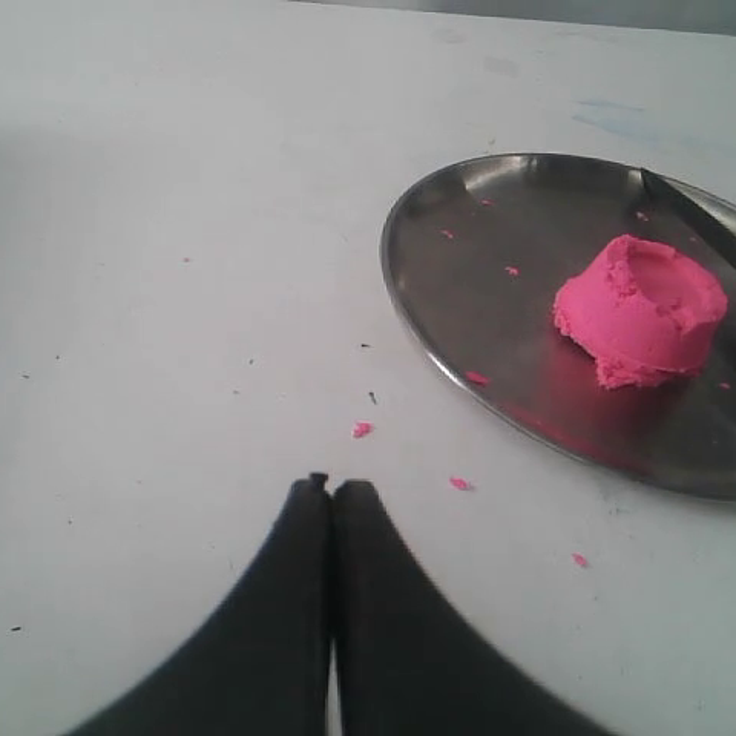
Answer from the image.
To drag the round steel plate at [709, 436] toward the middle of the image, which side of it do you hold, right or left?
left
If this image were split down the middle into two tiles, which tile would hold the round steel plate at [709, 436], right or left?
right
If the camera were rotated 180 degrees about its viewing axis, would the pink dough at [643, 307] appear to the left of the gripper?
yes
